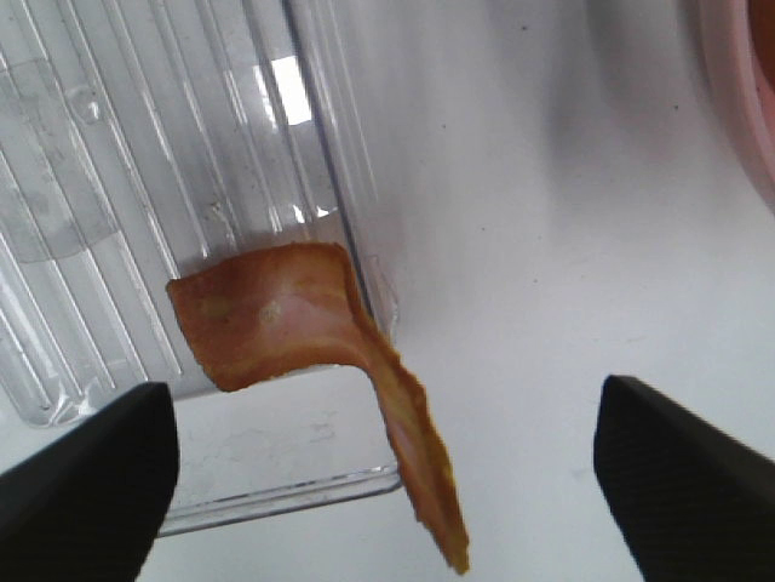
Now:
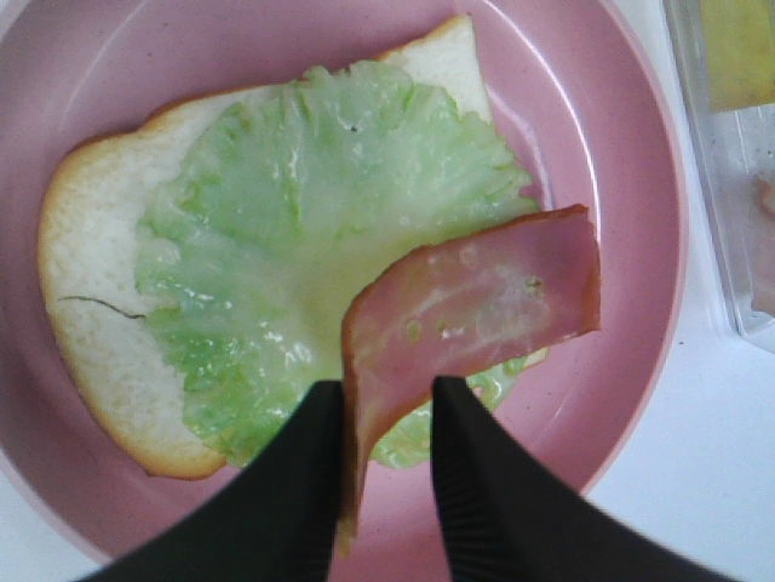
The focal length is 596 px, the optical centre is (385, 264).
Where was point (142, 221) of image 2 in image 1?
out of view
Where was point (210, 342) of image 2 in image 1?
out of view
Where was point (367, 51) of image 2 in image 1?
out of view
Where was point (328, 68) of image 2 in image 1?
out of view
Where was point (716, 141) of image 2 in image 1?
out of view
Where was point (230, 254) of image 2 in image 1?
out of view
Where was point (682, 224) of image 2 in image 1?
out of view
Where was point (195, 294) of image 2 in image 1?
out of view
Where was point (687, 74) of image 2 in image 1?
out of view
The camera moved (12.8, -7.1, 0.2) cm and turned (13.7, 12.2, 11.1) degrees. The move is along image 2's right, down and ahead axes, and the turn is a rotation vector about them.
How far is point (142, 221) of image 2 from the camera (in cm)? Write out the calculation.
In image 1: out of view, so can't triangulate
Depth by eye ≈ 15.3 cm
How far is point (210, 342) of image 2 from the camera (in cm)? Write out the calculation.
In image 1: out of view, so can't triangulate
Depth by eye ≈ 15.9 cm
